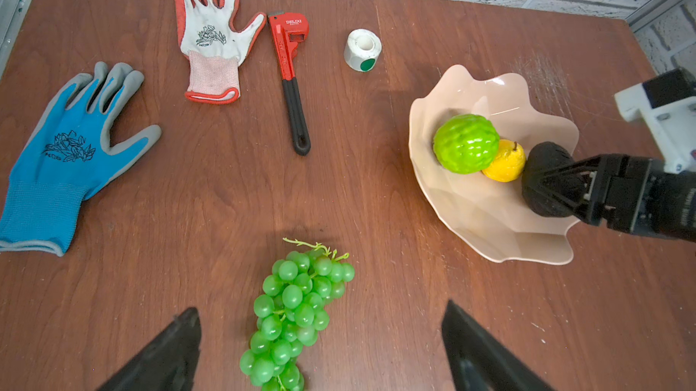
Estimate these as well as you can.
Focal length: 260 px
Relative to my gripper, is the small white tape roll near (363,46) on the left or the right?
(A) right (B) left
(A)
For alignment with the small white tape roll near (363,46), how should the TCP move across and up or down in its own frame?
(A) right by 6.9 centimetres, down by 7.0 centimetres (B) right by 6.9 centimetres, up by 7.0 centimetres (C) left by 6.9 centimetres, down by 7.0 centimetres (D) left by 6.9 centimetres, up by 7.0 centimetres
(B)
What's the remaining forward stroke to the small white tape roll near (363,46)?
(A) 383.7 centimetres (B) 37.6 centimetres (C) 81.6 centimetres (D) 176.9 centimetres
(B)
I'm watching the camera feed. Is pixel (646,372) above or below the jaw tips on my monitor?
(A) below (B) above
(A)
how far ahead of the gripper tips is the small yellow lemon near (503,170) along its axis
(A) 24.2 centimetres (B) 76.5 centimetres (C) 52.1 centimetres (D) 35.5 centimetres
(A)
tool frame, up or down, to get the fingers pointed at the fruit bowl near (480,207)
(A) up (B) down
(B)
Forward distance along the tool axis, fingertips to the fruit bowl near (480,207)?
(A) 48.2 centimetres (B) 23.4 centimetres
(B)
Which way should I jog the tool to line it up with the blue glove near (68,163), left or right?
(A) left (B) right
(A)
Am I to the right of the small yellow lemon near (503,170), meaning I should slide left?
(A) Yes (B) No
(B)
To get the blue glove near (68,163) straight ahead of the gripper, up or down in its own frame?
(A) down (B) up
(A)
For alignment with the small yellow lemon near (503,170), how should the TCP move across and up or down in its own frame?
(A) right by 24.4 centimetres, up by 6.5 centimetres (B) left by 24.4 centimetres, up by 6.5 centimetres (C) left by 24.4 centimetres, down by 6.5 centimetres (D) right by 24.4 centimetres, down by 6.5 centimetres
(D)
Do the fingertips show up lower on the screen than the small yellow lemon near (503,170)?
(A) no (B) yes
(B)
